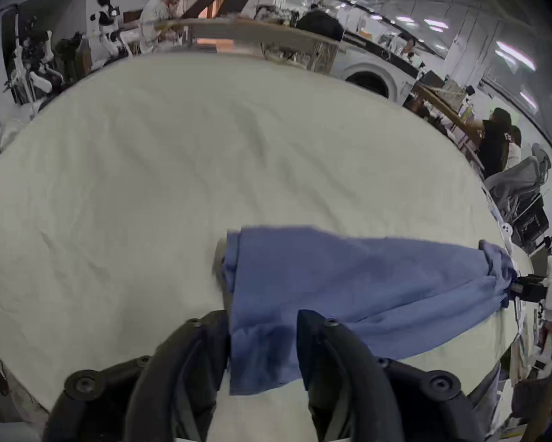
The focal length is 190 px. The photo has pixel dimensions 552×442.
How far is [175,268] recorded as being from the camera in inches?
5.60

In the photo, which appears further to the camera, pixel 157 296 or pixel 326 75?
pixel 326 75

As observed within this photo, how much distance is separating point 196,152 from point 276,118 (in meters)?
0.16

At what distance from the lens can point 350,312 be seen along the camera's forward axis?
0.15 m

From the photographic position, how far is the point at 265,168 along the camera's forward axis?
22.5 centimetres

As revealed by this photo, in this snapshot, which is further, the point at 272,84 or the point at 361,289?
the point at 272,84

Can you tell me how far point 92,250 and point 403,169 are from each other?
1.612 feet

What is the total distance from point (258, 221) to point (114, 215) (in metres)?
0.15

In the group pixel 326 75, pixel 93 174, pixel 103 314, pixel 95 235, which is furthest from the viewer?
pixel 326 75

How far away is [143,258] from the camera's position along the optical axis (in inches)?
5.44

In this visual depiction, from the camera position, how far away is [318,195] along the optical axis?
0.22 metres

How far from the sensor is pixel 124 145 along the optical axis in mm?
198

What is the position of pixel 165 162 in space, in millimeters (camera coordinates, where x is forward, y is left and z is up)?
(197, 129, 70)

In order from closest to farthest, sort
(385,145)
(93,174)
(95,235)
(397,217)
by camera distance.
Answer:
(95,235) < (93,174) < (397,217) < (385,145)

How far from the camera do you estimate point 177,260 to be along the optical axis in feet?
0.48

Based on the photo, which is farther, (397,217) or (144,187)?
(397,217)

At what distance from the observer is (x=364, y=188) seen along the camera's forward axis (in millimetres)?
253

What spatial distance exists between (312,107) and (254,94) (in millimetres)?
126

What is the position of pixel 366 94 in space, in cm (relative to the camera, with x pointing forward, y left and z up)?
(66.0, -39.4, 53.5)

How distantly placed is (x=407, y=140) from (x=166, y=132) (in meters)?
0.58

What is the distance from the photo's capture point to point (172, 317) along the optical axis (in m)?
0.12

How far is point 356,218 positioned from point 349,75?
1.25 m

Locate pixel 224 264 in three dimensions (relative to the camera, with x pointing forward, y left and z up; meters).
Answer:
(0.147, 0.040, -0.034)
